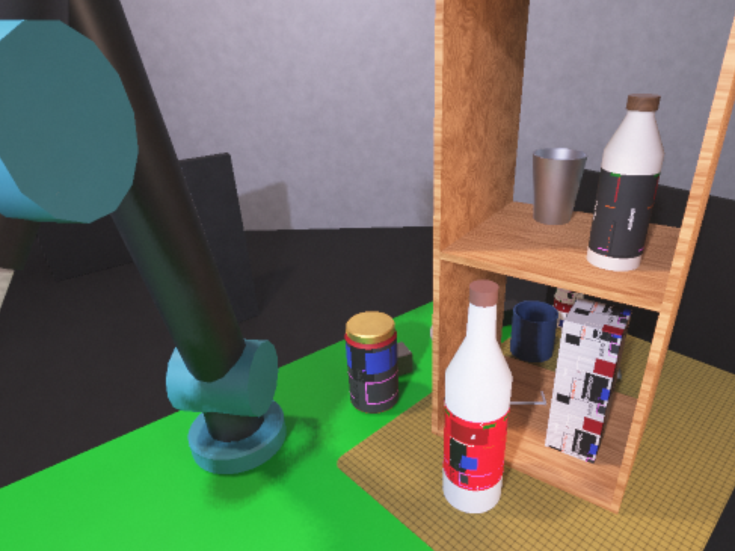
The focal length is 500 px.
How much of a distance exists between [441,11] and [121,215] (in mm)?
368

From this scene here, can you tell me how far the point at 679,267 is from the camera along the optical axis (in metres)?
0.446

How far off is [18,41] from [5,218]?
0.289 feet

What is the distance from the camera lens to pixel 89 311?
250.1 centimetres

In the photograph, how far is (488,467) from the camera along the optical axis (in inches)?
22.77

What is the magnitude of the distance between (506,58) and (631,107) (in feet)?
0.671

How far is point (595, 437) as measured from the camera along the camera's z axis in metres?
0.635

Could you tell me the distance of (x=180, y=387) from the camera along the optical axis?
0.664m

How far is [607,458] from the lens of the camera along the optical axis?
662 millimetres

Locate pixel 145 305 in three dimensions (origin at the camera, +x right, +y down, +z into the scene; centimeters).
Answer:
(-107.1, 15.0, 252.5)

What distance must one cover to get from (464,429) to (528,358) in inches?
14.56

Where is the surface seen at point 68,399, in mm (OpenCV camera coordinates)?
(-1083, 454, 1904)

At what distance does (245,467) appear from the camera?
0.695 metres

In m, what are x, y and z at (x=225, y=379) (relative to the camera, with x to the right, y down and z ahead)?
(-0.179, 0.133, 0.651)

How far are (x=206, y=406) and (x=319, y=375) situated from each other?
9.94 inches

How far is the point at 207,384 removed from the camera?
2.148ft

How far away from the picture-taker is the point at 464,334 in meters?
0.731
